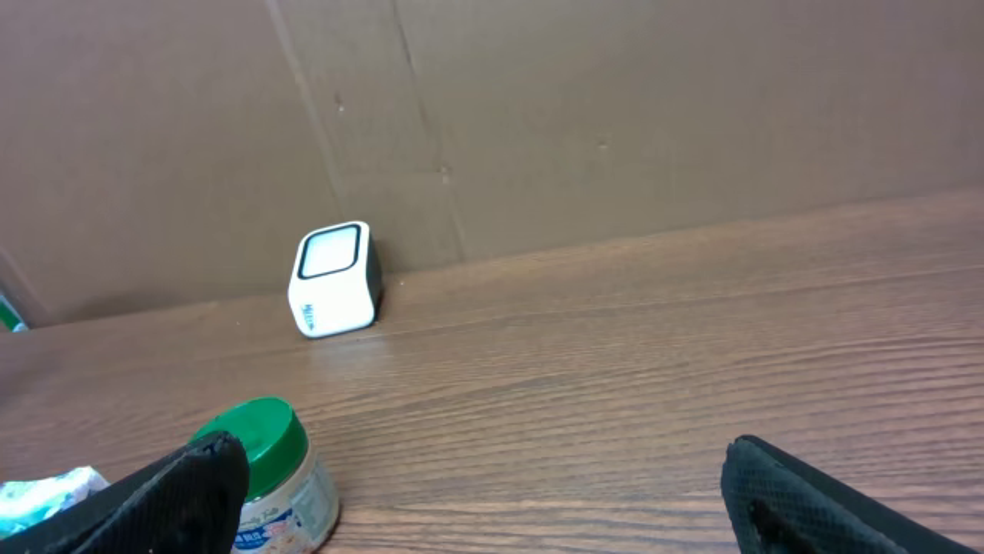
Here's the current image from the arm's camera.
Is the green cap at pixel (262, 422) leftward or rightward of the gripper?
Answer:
Left.
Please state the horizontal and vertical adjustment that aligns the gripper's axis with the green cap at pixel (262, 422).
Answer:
Left by 0.134 meters, down by 0.130 meters.
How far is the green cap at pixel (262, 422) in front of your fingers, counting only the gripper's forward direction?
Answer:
~0.158 meters.
